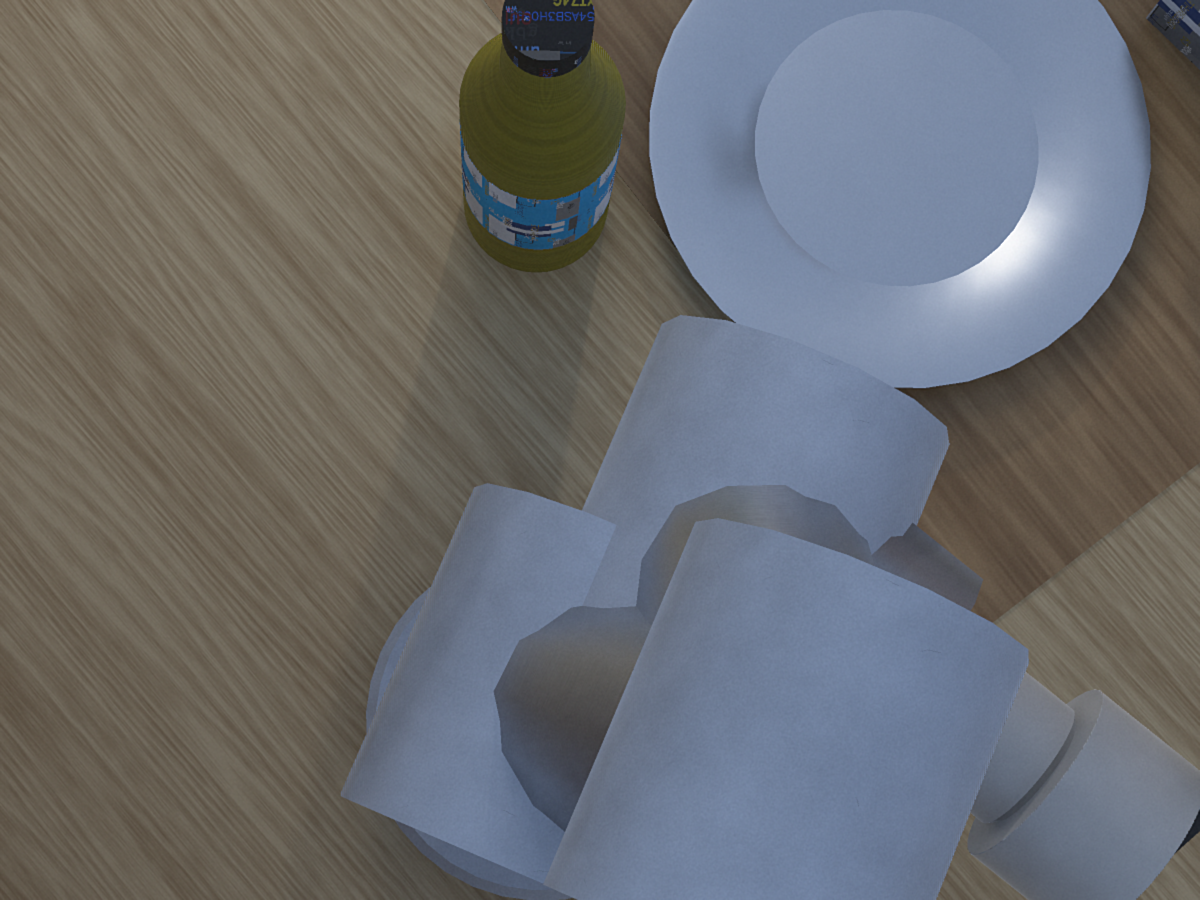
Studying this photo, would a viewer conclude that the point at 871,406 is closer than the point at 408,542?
Yes

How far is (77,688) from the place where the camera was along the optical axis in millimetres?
987

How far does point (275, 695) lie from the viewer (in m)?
0.990

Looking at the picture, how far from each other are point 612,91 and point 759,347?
0.137 meters

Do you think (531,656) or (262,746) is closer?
(531,656)

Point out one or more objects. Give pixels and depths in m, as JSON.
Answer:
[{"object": "bottle", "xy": [540, 136], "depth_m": 0.861}]

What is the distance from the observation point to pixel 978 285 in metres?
1.021

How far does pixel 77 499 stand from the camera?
3.278ft

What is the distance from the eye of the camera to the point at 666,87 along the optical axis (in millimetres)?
1022

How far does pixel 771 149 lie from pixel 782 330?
79mm

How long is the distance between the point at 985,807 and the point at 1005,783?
0.013m

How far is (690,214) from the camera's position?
1015mm

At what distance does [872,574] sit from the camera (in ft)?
2.199

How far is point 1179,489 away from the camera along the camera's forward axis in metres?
1.019

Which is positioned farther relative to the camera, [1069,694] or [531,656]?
[1069,694]

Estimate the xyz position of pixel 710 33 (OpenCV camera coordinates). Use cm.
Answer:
(4.6, -17.3, 102.8)

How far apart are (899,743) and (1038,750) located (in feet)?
0.501

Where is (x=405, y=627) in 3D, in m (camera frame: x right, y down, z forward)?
(-0.075, 0.069, 0.962)
